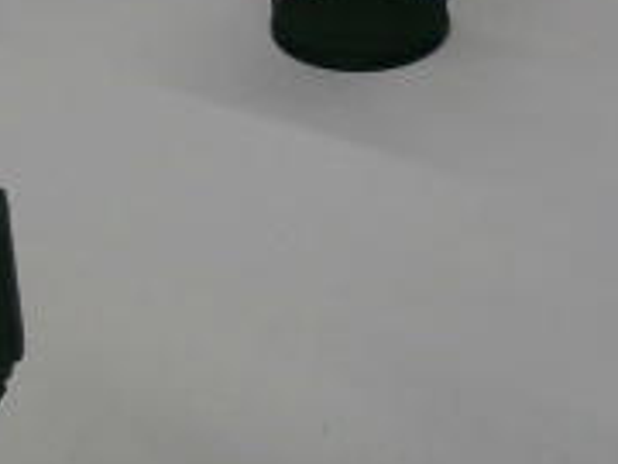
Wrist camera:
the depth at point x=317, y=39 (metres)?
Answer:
Estimated at 0.313 m.
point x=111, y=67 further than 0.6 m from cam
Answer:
no
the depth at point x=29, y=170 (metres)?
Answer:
Its depth is about 0.277 m.
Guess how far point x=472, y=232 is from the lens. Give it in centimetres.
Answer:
I'd estimate 24.4 cm.
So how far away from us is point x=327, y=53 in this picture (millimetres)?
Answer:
Its depth is about 314 mm.
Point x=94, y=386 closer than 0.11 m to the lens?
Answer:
no
